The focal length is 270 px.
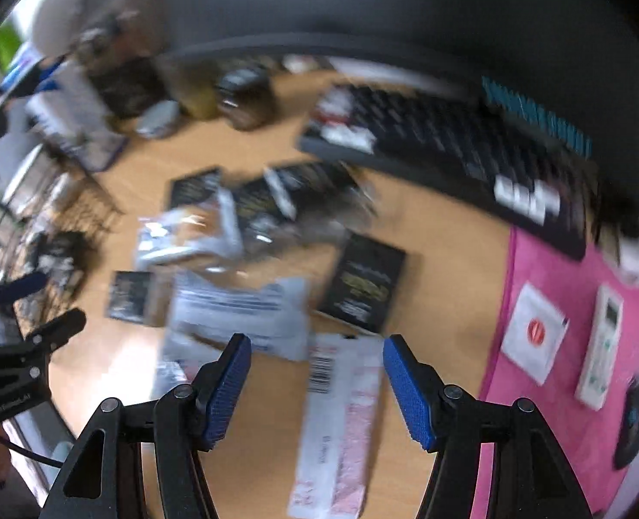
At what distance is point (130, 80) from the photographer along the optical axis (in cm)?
26.2

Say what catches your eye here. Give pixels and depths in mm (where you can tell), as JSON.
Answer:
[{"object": "black packet", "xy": [366, 282], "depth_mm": 173}, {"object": "pink mat", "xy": [575, 347]}, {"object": "white sachet", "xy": [534, 330], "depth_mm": 154}, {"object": "white remote", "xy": [601, 347]}]

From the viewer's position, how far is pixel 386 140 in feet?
0.707

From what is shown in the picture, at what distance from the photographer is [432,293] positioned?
0.186 m

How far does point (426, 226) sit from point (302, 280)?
0.111 metres

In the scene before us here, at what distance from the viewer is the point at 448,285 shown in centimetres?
18.6

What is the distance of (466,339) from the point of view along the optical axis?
16.9cm

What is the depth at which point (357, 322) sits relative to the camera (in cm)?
16.5

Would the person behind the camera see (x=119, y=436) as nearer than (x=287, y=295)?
Yes

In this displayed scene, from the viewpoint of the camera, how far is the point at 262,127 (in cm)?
27.7

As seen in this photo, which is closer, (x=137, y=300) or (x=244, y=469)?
(x=244, y=469)

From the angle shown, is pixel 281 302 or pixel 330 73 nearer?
pixel 281 302

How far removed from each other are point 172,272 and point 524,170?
0.329 metres

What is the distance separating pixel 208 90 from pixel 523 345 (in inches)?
16.15

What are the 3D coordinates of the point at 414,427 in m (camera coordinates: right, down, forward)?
(0.030, 0.052, 0.067)

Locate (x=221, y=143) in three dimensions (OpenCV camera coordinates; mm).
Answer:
(-113, -137, 276)

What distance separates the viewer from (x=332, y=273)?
177mm

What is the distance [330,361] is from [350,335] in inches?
0.90
